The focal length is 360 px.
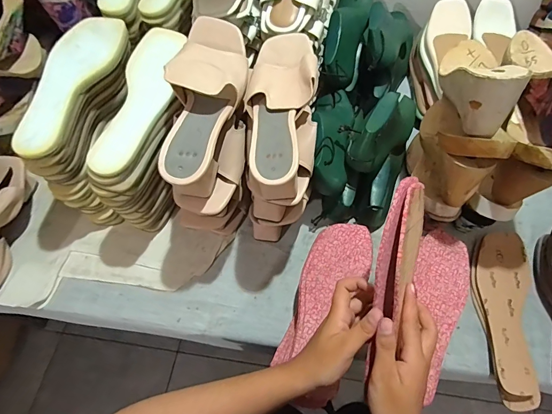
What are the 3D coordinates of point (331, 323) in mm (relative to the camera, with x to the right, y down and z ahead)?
(59, 121, 370)

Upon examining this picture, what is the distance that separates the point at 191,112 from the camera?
0.44 metres

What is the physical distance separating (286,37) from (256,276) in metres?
0.37

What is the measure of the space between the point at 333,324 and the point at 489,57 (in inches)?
17.47

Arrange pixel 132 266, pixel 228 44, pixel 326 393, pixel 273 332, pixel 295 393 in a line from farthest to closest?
pixel 132 266, pixel 273 332, pixel 228 44, pixel 326 393, pixel 295 393

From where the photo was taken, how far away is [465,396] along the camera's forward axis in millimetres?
1134

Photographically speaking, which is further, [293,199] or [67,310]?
[67,310]

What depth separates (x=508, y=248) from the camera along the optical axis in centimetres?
57.1

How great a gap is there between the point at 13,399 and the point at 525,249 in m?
1.45

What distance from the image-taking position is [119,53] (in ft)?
1.78

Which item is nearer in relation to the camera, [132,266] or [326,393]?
[326,393]

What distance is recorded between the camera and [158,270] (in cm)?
61.1

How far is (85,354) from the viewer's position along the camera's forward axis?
4.316 feet

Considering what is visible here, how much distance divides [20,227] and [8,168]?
0.11 metres

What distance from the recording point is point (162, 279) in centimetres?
59.8

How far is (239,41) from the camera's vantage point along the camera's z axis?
0.48 m

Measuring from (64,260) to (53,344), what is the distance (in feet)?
2.73

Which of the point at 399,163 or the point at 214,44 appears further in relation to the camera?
the point at 399,163

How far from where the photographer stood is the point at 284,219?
0.55 m

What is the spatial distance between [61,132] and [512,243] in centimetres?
69.4

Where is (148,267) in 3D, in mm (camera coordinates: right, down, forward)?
(-204, 99, 614)

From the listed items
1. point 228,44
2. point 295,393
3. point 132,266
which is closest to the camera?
point 295,393

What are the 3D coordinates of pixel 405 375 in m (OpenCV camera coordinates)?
(0.124, 0.160, 0.332)
